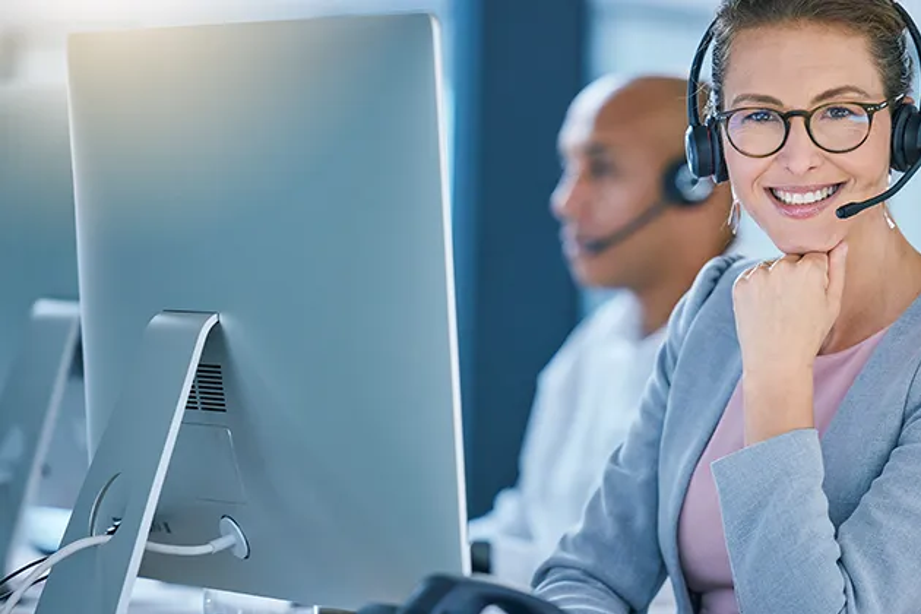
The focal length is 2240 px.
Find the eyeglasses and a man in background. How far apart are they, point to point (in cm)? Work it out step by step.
Eyeglasses: pixel (816, 122), depth ≈ 163.6 cm
Man in background: pixel (627, 331), depth ≈ 305.9 cm
Gap across the image ≈ 15.8 cm
Depth gap = 305.9 - 163.6 = 142.3 cm
Straight-line distance = √(gap across the image² + depth gap²) = √(15.8² + 142.3²) = 143.2 cm
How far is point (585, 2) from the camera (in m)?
3.804
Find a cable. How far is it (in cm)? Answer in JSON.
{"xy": [193, 548], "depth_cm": 152.7}
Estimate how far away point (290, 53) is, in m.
1.463
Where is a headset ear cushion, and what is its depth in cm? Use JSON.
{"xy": [904, 136], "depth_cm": 164.9}
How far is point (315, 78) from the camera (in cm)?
145.6
